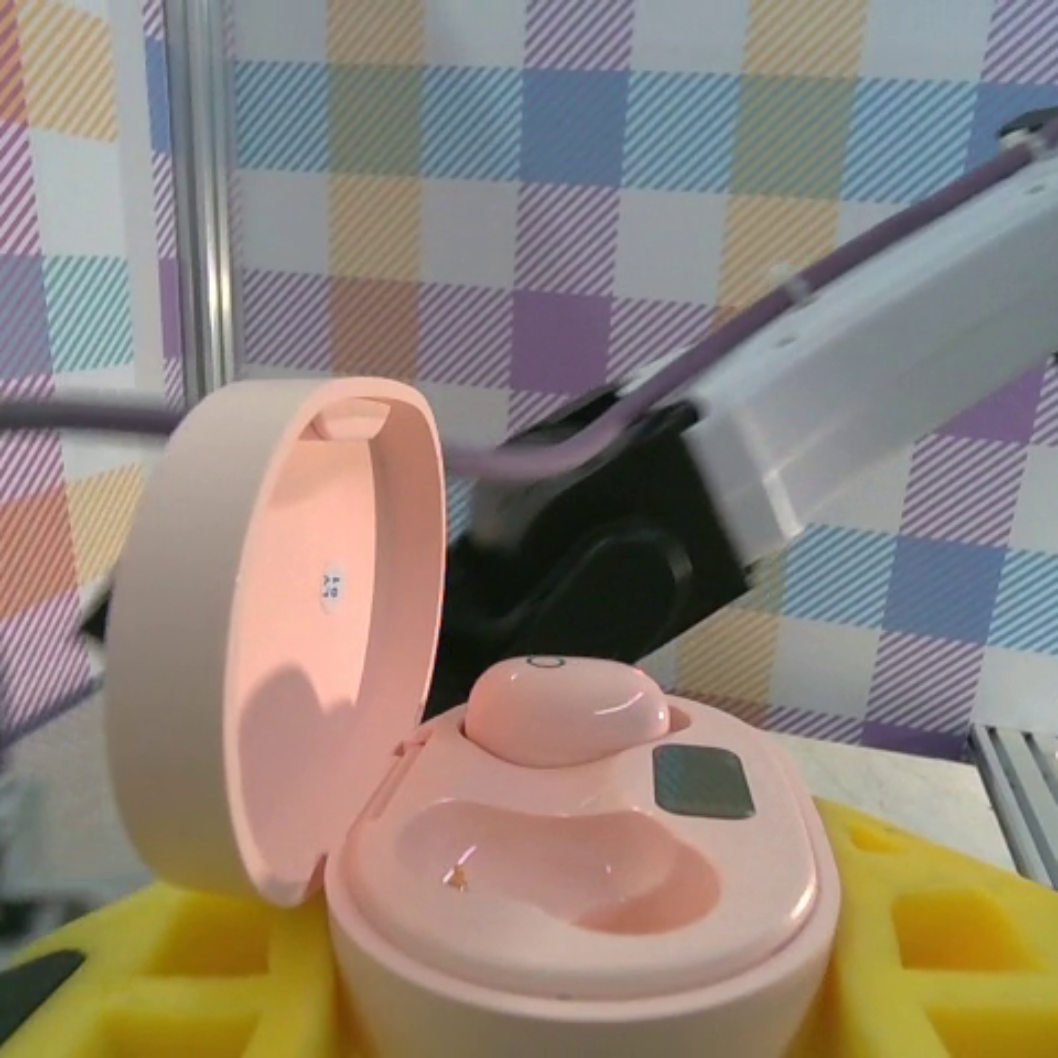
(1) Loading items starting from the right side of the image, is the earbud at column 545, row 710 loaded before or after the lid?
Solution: Before.
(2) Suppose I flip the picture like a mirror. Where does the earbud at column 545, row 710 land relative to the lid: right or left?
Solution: Left.
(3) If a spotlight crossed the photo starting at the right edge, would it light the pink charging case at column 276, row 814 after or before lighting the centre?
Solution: After.
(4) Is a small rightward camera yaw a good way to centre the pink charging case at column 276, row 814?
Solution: No.
